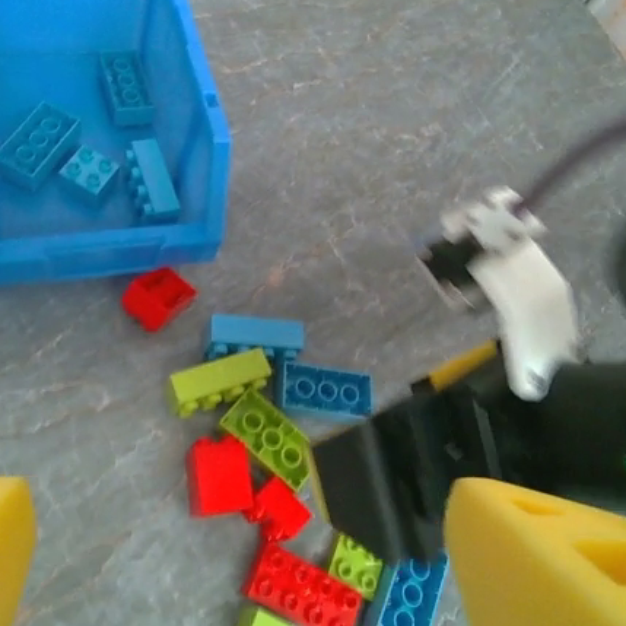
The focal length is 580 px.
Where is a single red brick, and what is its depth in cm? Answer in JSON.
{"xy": [159, 296], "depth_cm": 38.7}
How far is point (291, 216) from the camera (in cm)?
46.9
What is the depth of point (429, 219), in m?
0.506
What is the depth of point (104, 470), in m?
0.349
